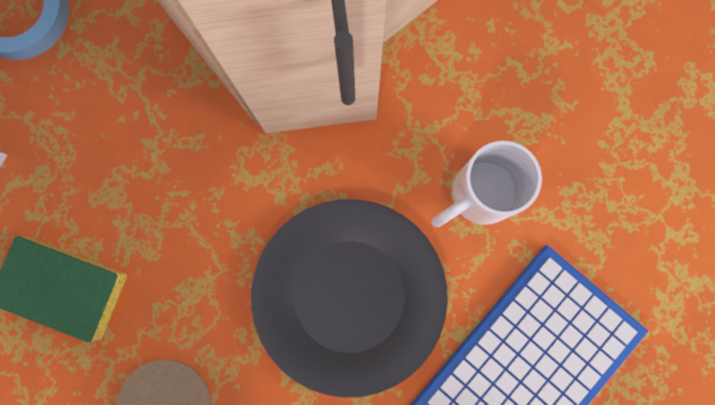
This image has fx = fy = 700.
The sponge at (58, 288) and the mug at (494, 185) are 45 centimetres apart.
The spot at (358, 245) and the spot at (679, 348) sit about 34 centimetres from each other.
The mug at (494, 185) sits 72 centimetres from the camera.
